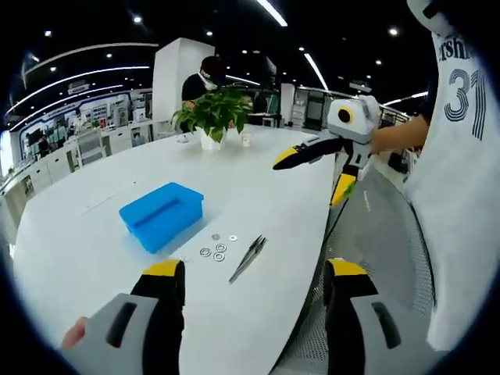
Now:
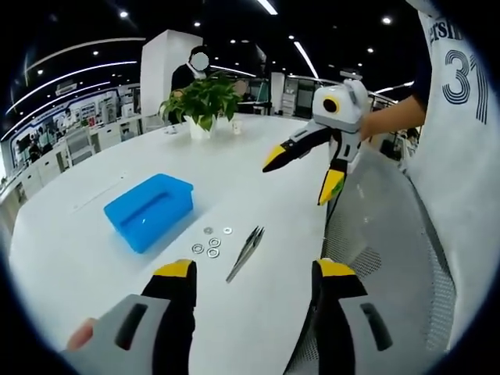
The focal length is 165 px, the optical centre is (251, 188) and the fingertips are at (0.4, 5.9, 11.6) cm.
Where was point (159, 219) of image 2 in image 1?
[171, 223]
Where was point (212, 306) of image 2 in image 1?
[214, 307]
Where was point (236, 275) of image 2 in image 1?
[238, 278]
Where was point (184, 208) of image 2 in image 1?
[194, 216]
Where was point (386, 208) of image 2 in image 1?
[384, 222]
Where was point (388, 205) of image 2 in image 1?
[386, 220]
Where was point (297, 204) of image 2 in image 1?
[300, 216]
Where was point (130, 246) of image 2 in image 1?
[143, 246]
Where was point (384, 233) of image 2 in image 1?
[380, 246]
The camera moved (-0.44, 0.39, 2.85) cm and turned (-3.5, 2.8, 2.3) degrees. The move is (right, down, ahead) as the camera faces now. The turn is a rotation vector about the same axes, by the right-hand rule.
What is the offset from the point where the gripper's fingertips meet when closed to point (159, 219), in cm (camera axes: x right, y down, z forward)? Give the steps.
Same point in image 1: (171, 223)
Lens distortion: too large to triangulate
Depth ≈ 24.4 cm
Right of the camera ≈ -15.5 cm
Down from the camera ≈ 5.1 cm
From the fingertips = (right, down, depth) - fingertips = (-15.5, 5.1, 24.4) - (0.4, 5.9, 11.6) = (-15.9, -0.8, 12.8) cm
Is that point where the fingertips would close? no
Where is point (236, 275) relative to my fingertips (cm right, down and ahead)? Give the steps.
Same point in image 1: (238, 278)
Lens distortion: too large to triangulate
Depth ≈ 20.8 cm
Right of the camera ≈ -2.1 cm
Down from the camera ≈ 12.2 cm
From the fingertips = (right, down, depth) - fingertips = (-2.1, 12.2, 20.8) - (0.4, 5.9, 11.6) = (-2.5, 6.3, 9.2) cm
Is that point where the fingertips would close? no
